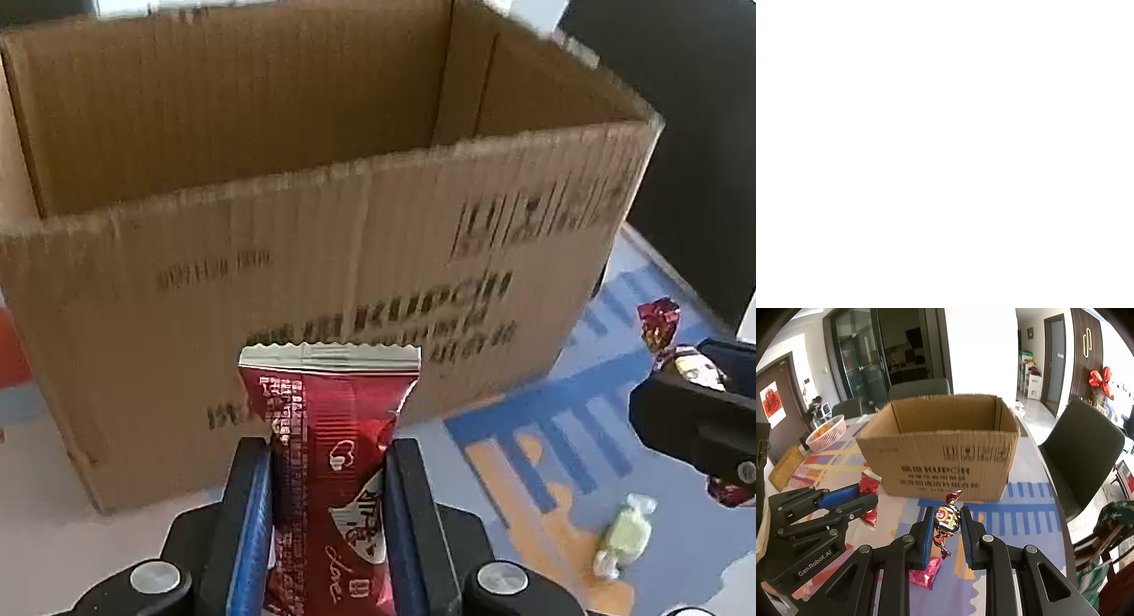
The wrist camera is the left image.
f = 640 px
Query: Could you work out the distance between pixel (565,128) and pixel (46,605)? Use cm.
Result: Just about 32.0 cm.
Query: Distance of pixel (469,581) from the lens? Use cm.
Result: About 7.7 cm from the camera.
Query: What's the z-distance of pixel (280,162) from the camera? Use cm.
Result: 34.5 cm or so.
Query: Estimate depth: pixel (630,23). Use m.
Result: I'd estimate 0.727 m.
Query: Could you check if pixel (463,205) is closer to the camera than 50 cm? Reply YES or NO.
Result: YES
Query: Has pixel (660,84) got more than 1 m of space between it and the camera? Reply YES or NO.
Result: NO
